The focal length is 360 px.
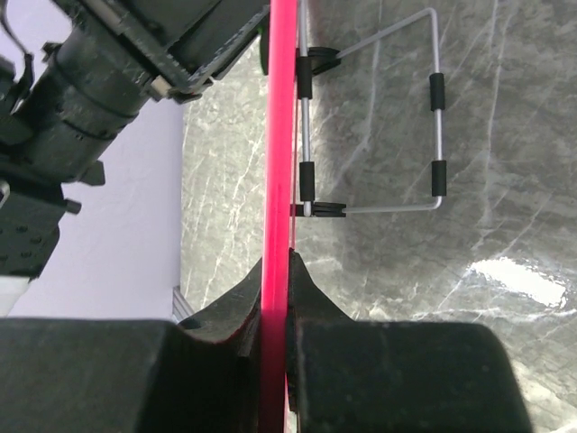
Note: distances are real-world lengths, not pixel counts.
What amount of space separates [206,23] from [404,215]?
0.210m

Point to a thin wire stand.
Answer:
[437,94]

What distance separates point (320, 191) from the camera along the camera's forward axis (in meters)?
0.390

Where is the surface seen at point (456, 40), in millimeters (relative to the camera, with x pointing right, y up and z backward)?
(116, 126, -253)

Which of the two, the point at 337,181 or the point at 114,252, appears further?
the point at 114,252

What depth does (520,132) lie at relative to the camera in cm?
22.8

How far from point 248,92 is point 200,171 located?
21.2 cm

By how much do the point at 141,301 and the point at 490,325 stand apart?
0.758 metres

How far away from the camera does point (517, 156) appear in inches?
9.09

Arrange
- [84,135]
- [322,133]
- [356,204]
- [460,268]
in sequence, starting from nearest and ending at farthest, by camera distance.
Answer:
[84,135] < [460,268] < [356,204] < [322,133]

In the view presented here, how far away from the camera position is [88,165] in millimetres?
253

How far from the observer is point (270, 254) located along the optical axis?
9.3 centimetres

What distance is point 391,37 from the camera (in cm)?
29.6

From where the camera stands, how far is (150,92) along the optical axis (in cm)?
20.3

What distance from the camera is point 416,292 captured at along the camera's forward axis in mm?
305

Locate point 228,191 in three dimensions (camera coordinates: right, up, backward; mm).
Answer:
(-107, 37, -566)

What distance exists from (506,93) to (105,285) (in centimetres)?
78.8

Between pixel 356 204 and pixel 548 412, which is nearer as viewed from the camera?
pixel 548 412
